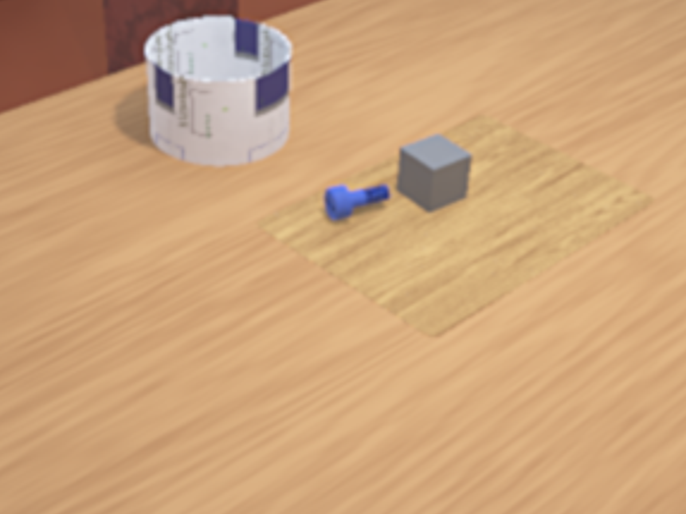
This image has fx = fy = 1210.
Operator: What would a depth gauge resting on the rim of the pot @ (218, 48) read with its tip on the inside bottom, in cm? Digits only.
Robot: 8.7
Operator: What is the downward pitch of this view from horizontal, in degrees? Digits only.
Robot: 35
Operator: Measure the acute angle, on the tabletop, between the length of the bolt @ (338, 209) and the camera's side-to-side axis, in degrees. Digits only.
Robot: 25
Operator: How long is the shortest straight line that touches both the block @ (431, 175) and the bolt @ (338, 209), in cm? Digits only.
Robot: 2.4
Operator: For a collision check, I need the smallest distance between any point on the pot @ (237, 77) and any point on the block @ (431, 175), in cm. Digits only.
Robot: 13.5
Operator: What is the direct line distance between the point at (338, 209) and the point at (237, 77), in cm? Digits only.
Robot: 26.0
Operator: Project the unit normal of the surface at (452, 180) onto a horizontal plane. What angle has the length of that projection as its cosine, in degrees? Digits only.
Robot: 0
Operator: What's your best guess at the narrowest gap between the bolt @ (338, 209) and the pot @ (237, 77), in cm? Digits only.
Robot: 10.8
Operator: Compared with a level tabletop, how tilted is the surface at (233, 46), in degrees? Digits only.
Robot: 90
